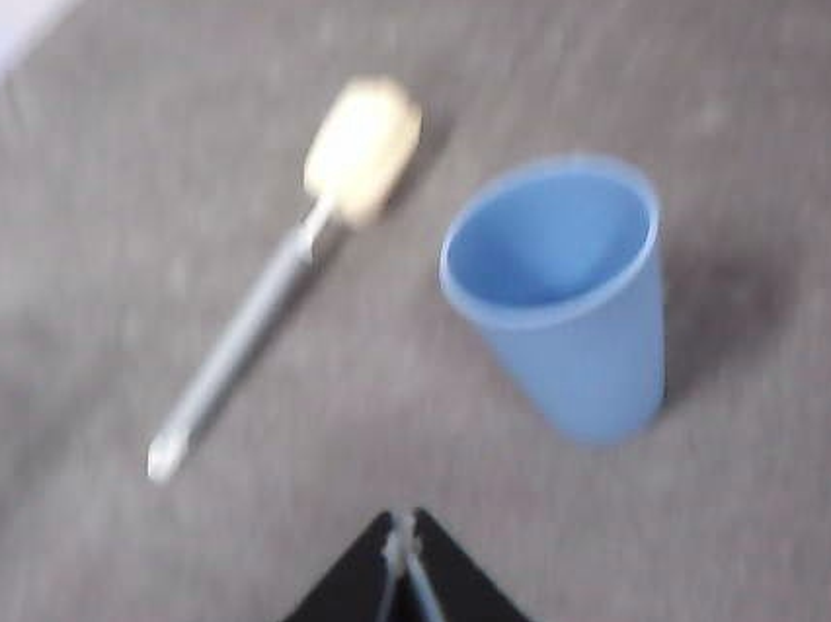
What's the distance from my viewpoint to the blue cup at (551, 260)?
Roughly 37.7 cm.
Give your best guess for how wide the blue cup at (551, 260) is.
Probably around 7.6 cm.
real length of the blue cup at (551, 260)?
It's 11.5 cm long.
